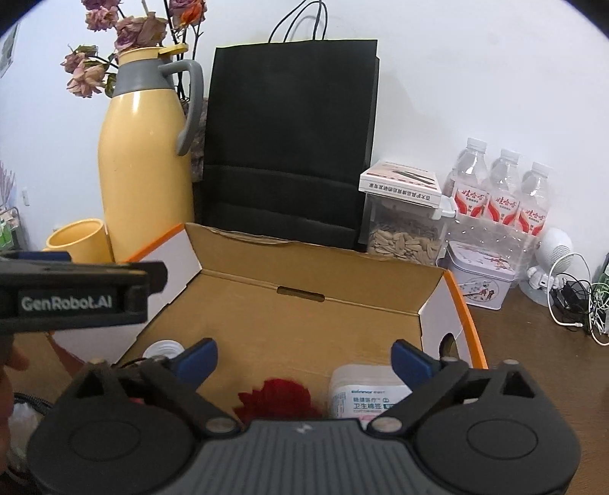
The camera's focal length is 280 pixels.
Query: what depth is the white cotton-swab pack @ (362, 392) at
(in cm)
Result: 17.5
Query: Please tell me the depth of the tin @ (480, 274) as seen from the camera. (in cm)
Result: 33.1
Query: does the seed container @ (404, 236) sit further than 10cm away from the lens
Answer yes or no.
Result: yes
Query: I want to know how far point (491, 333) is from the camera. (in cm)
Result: 30.2
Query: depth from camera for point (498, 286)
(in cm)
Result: 33.1
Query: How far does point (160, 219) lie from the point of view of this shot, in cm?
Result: 32.6
